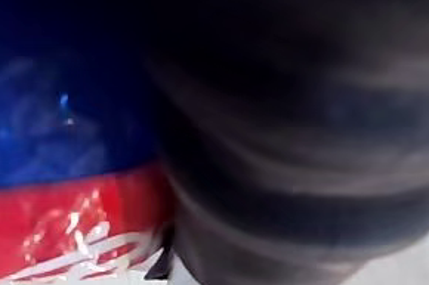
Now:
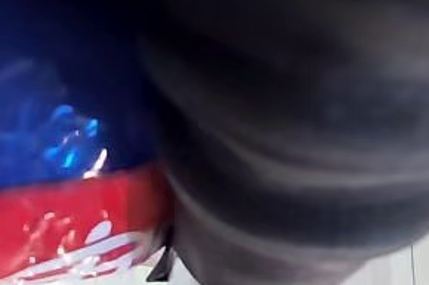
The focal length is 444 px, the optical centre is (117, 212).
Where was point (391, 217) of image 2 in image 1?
on the gripper
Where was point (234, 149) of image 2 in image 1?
on the gripper
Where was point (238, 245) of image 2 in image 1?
on the gripper
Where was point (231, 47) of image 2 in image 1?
on the gripper
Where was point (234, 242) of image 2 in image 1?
on the gripper
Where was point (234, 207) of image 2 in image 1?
on the gripper
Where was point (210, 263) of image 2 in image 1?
on the gripper
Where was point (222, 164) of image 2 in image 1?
on the gripper
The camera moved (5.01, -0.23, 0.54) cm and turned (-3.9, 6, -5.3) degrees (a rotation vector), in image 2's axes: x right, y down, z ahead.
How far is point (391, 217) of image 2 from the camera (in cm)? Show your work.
Same point in image 1: it moves with the camera, so can't triangulate
Depth by eye ≈ 6.8 cm
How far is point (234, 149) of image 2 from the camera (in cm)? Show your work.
Same point in image 1: it moves with the camera, so can't triangulate
Depth by eye ≈ 6.4 cm
